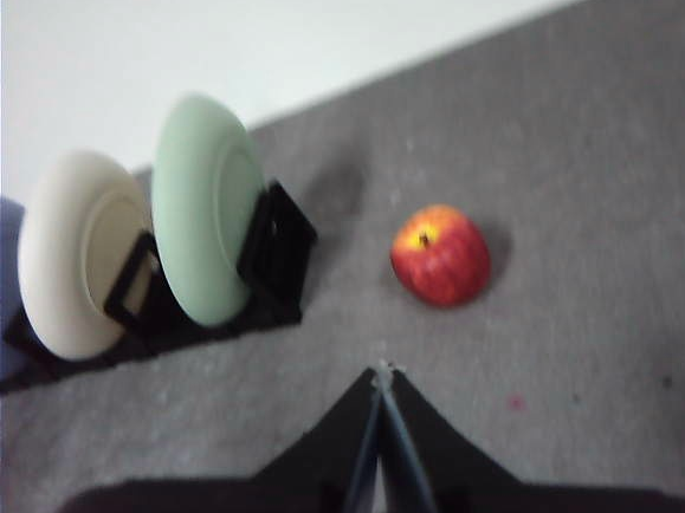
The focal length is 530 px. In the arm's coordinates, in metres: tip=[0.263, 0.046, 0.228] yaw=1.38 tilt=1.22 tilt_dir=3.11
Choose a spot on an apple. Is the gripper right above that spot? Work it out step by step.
Apple: at (440, 255)
Where the gripper would land: below the picture
Offset right in the picture ~ -0.019 m
Offset up in the picture ~ 0.204 m
Picture right, in the arm's axes = (cos(yaw), sin(yaw)) = (cos(1.38), sin(1.38)) = (0.190, 0.982)
Picture up, in the arm's axes = (-sin(yaw), cos(yaw)) = (-0.982, 0.190)
Move = offset right * picture right + offset up * picture up = -0.019 * (0.190, 0.982) + 0.204 * (-0.982, 0.190) = (-0.204, 0.020) m
Target = tip + move = (0.263, 0.046) + (-0.204, 0.020) = (0.059, 0.066) m
Length of the move = sqrt((-0.204)**2 + 0.020**2) = 0.205 m
Lined up (within 0.02 m)? 0.205 >= 0.02, so no
